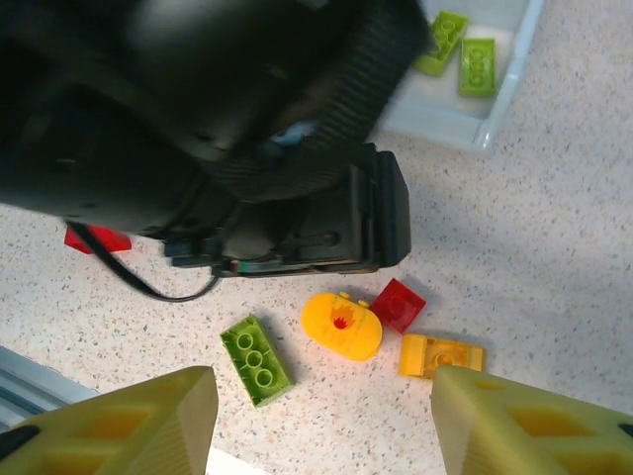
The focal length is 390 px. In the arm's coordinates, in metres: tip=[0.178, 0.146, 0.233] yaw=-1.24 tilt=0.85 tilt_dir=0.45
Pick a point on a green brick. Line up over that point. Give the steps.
Green brick: pixel (264, 376)
Spot straight below the gripper: (363, 394)
Offset right in the picture ≈ -0.075 m
Offset up in the picture ≈ 0.014 m
Picture right, in the arm's axes = (cos(yaw), sin(yaw)) = (cos(-1.24), sin(-1.24)) = (0.325, -0.946)
Picture up, in the arm's axes = (-sin(yaw), cos(yaw)) = (0.946, 0.325)
Move = offset right × picture right + offset up × picture up = -0.075 × (0.325, -0.946) + 0.014 × (0.946, 0.325) = (-0.011, 0.075) m
New position = tip + move = (0.178, 0.146) + (-0.011, 0.075) = (0.167, 0.221) m
Distance to move = √((-0.011)² + 0.075²) = 0.076 m
Already lined up (within 0.02 m)? 0.076 ≥ 0.02, so no
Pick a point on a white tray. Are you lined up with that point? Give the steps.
White tray: pixel (427, 109)
Spot straight below the gripper: (363, 394)
Offset right in the picture ≈ 0.069 m
Offset up in the picture ≈ 0.225 m
Picture right, in the arm's axes = (cos(yaw), sin(yaw)) = (cos(-1.24), sin(-1.24)) = (0.325, -0.946)
Picture up, in the arm's axes = (-sin(yaw), cos(yaw)) = (0.946, 0.325)
Move = offset right × picture right + offset up × picture up = 0.069 × (0.325, -0.946) + 0.225 × (0.946, 0.325) = (0.235, 0.008) m
New position = tip + move = (0.178, 0.146) + (0.235, 0.008) = (0.413, 0.154) m
Distance to move = √(0.235² + 0.008²) = 0.235 m
Lined up (within 0.02 m)? 0.235 ≥ 0.02, so no
